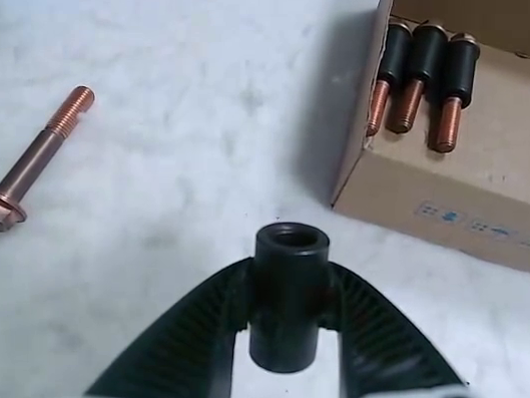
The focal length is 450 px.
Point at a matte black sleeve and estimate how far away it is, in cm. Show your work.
Pixel: (289, 318)
Edges: (290, 373), (296, 222)
Size in the image = √((296 − 290)² + (373 − 222)²) = 151 px
Physical size ≈ 4.3 cm
Depth = focal length × physical size ÷ size in the image = 450 × 4.3 ÷ 151 = 12.8 cm
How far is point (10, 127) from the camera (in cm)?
20.2
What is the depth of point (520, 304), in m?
0.208
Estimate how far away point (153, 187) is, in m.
0.200
